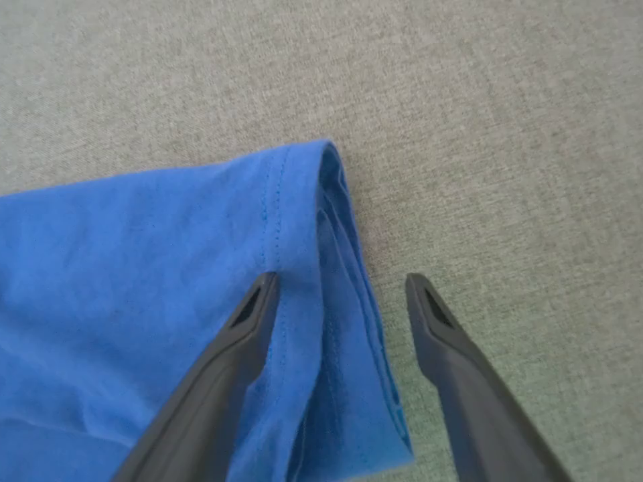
3D dist the spot at x=216, y=386 to the hem at x=297, y=221 ... 2.1 inches.
distance camera to the spot at x=478, y=228 ... 4.6 inches.
camera range to the hem at x=297, y=221 ... 4.1 inches.
